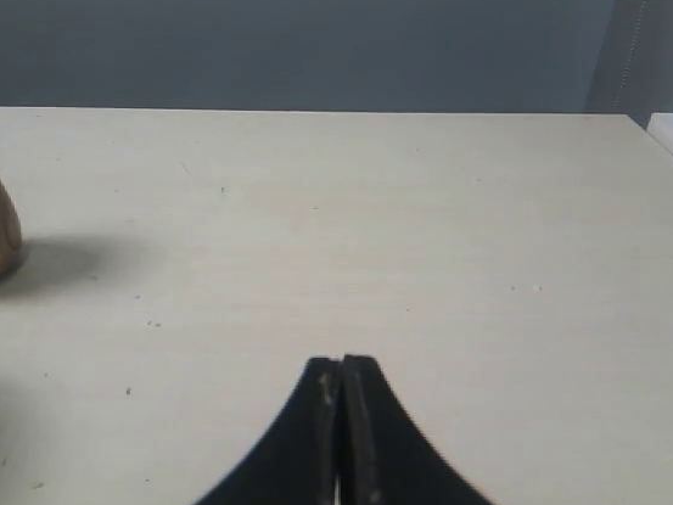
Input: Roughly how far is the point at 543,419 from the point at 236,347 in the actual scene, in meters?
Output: approx. 0.182 m
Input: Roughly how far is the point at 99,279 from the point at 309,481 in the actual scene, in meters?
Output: approx. 0.384 m
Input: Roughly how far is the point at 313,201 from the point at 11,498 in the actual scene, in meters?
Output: approx. 0.305 m
